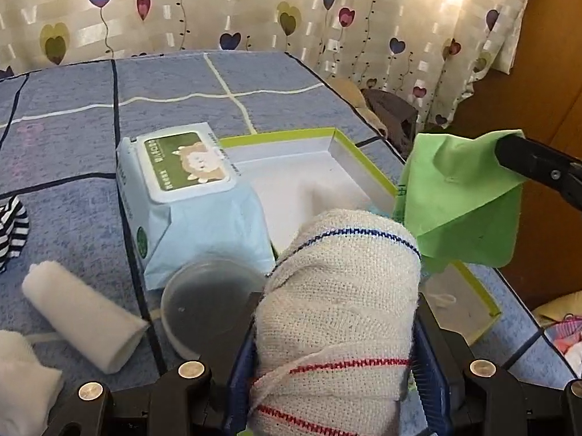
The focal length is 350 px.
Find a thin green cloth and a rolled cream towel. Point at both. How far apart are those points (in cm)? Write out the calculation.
Thin green cloth: at (455, 195), depth: about 19.8 cm
Rolled cream towel: at (341, 332), depth: about 8.2 cm
Gap in the image plane: about 8.0 cm
Depth gap = 19.8 - 8.2 = 11.6 cm
Distance = sqrt(gap in the image plane^2 + depth gap^2) = sqrt(8.0^2 + 11.6^2) = 14.1 cm
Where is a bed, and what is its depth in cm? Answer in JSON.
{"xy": [67, 150], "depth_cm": 30.3}
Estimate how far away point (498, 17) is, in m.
0.784
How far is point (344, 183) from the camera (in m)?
0.398
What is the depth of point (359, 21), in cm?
78.7
